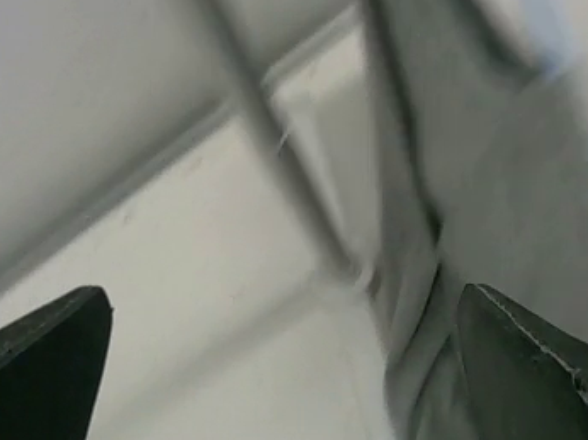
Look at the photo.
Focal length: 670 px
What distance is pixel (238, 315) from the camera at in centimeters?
58.8
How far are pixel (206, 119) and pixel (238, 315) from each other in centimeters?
22.1
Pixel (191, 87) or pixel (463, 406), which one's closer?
pixel (463, 406)
